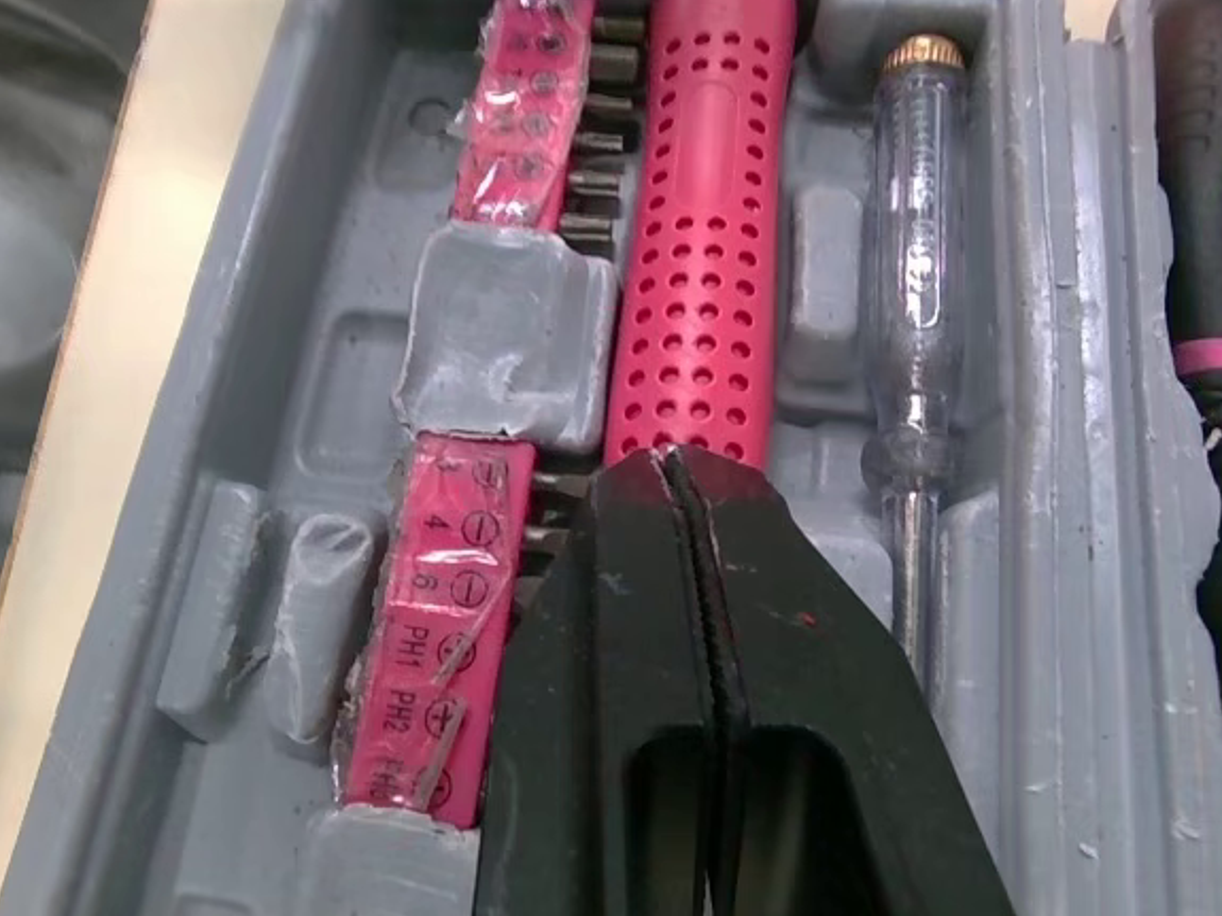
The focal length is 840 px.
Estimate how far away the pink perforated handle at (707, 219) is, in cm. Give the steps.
Real span ≈ 1.9 cm
Endpoints: (636, 214), (776, 224)
Apparent span = √((776 − 636)² + (224 − 214)²) = 140 px
Distance = focal length × real span ÷ apparent span = 840 × 1.9 ÷ 140 = 11.4 cm
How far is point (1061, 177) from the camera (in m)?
0.105
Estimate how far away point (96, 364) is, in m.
0.122
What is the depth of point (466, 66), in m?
0.134
